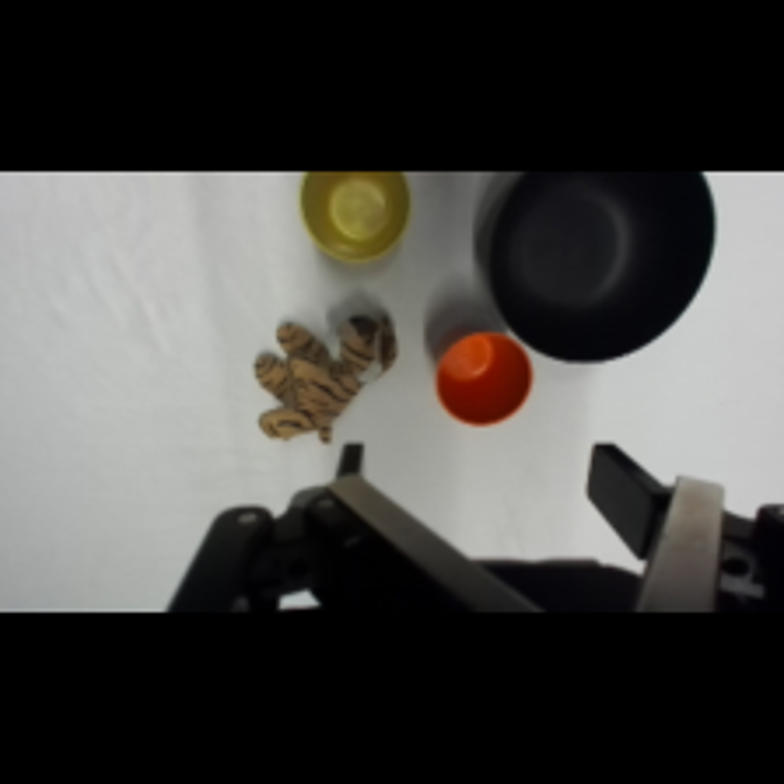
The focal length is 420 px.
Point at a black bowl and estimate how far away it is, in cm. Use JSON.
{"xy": [596, 264], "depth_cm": 38.9}
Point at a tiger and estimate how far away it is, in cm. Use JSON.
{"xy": [320, 379], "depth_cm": 35.4}
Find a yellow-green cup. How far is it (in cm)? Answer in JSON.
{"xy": [355, 211], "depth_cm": 36.8}
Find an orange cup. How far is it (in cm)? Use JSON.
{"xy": [484, 379], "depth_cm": 41.2}
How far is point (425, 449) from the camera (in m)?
0.452
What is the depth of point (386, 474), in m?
0.461
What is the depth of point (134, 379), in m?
0.416
